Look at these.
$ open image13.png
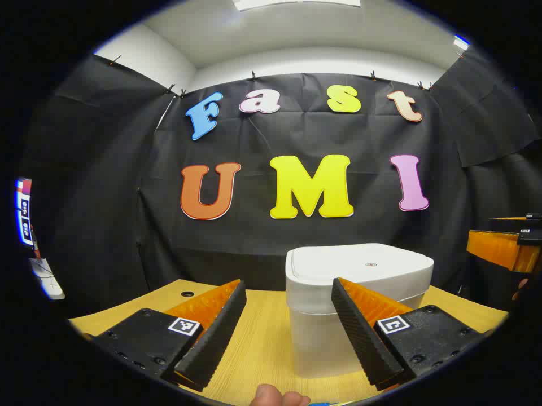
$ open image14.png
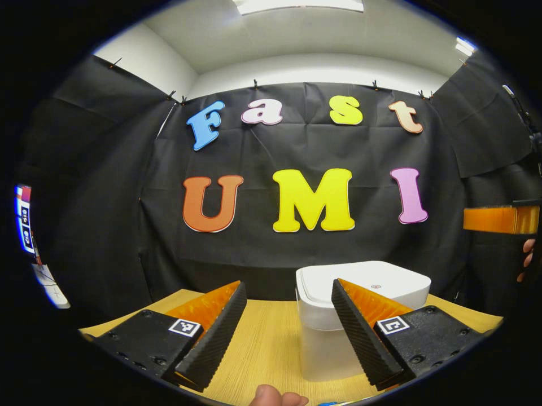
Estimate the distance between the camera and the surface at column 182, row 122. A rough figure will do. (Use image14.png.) approximately 37 inches
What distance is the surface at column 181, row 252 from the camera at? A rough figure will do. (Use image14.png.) approximately 30 inches
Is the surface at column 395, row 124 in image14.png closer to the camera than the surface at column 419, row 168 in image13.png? no
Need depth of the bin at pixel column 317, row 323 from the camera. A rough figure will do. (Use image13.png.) approximately 7 inches
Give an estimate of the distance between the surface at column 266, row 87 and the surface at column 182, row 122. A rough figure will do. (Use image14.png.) approximately 23 inches
